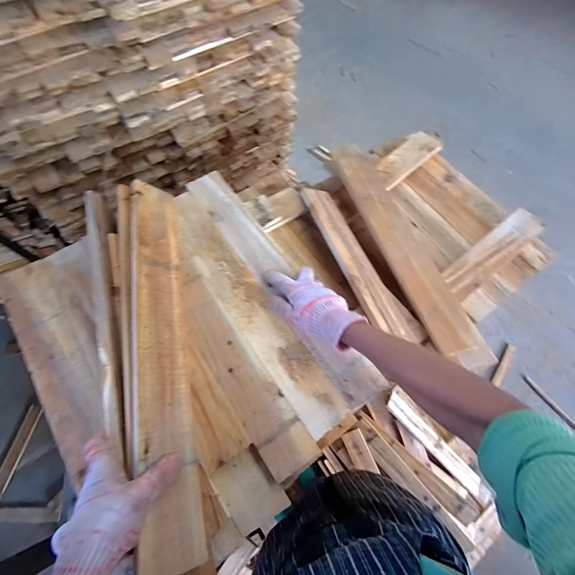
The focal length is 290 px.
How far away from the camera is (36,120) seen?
761 mm

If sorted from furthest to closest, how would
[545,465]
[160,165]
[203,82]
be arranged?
[160,165] → [203,82] → [545,465]

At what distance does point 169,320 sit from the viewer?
0.432 metres

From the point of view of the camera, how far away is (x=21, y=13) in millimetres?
605

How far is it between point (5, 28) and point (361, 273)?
34.68 inches

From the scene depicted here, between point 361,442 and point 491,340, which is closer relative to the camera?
point 361,442

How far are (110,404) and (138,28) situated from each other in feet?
2.804

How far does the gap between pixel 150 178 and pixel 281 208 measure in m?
0.706

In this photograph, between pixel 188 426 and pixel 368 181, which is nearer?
pixel 188 426

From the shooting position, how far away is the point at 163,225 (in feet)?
1.695

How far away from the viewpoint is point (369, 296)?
0.538m

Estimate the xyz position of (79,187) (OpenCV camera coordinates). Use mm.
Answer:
(-673, -324, 951)

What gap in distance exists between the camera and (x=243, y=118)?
3.616 ft

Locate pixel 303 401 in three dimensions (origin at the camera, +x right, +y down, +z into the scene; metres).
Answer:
(0.024, 0.172, 0.441)

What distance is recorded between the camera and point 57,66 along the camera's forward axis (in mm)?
695

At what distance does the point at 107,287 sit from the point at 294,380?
31.0 centimetres

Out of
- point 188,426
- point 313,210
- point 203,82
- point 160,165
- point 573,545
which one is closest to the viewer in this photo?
point 573,545

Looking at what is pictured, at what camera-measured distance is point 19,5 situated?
0.602m

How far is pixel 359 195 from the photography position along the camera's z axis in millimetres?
671

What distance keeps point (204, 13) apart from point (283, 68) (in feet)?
1.138

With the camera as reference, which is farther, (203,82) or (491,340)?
(491,340)

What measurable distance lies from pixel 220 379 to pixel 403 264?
0.412 m

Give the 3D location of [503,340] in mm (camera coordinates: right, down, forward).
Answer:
(1685, 413, 2297)
